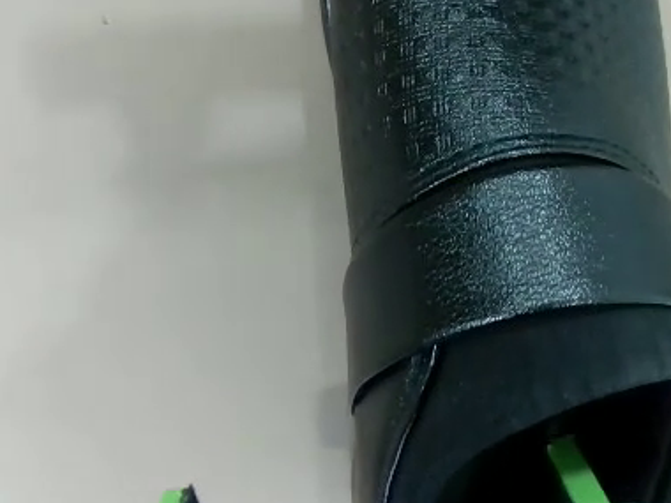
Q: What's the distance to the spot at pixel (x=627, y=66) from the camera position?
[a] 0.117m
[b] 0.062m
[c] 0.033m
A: [a] 0.117m
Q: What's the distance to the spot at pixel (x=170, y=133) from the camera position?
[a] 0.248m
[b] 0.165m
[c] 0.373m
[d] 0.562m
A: [b] 0.165m
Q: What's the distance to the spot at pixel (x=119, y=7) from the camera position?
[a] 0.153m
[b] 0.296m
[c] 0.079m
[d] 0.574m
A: [a] 0.153m
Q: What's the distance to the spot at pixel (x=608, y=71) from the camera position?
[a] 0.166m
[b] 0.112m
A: [b] 0.112m
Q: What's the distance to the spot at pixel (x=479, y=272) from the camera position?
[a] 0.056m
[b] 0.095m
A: [b] 0.095m
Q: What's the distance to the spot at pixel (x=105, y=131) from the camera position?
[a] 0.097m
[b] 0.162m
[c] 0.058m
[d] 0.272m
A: [b] 0.162m
